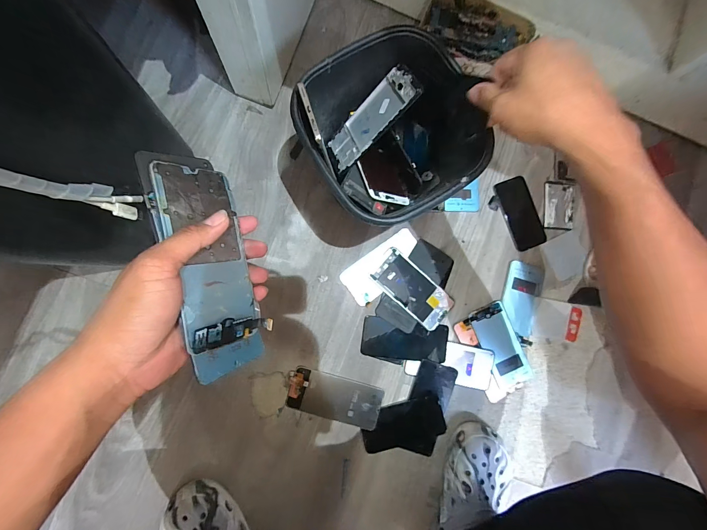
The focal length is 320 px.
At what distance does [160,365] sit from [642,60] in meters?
0.824

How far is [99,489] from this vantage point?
48.7 cm

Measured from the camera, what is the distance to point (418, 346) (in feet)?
1.847

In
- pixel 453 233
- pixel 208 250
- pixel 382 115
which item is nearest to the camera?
pixel 208 250

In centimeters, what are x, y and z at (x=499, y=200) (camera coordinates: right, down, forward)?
(28.1, -12.4, 60.9)

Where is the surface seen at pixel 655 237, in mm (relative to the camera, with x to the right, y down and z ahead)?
(227, -21, 238)

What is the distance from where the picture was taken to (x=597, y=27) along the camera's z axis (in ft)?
1.774

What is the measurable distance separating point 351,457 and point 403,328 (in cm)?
23.6

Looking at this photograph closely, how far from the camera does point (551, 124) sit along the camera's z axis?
0.843 feet

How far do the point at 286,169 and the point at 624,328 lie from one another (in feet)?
1.699

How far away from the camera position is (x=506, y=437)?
0.574m

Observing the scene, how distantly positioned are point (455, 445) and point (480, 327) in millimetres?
206

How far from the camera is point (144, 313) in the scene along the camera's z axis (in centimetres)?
20.2

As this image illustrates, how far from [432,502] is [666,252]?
0.533 metres

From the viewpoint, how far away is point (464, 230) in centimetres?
60.1

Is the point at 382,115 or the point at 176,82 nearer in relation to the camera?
the point at 382,115

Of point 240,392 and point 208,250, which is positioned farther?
point 240,392

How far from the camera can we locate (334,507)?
0.529 metres

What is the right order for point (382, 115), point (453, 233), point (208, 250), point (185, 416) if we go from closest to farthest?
point (208, 250) < point (382, 115) < point (185, 416) < point (453, 233)

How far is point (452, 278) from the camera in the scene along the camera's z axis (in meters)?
0.589

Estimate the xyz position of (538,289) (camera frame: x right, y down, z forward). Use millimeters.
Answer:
(355, 47, 606)

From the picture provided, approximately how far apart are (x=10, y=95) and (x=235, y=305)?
275mm

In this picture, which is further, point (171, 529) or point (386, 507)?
point (386, 507)
